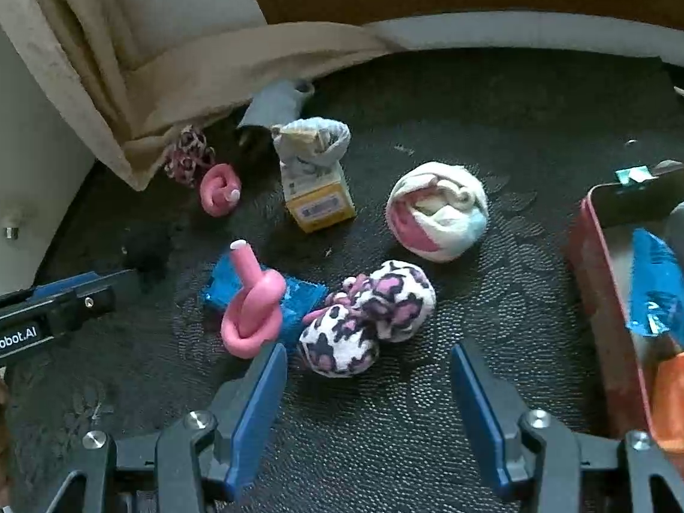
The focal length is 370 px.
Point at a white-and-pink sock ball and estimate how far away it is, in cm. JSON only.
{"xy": [436, 219], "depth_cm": 22.9}
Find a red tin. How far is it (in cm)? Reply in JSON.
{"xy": [589, 264], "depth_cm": 18.8}
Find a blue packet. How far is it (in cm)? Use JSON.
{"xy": [658, 291], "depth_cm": 13.7}
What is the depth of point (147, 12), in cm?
36.0
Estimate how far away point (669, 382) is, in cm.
16.2
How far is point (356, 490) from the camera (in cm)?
18.9
